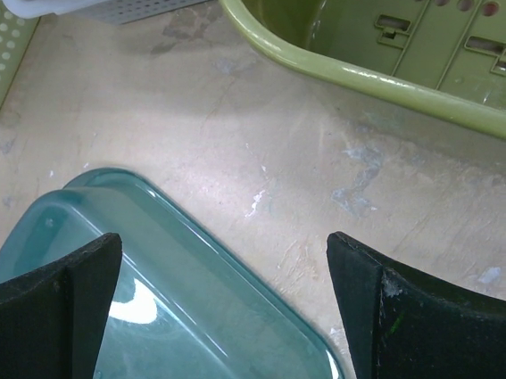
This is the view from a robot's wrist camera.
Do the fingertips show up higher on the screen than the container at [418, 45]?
no

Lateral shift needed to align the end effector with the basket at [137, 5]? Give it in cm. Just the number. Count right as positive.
-8.2

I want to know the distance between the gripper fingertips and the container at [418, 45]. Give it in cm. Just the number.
22.2

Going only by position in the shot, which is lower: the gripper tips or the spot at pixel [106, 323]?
the spot at pixel [106, 323]

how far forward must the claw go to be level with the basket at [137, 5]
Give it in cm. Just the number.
26.8

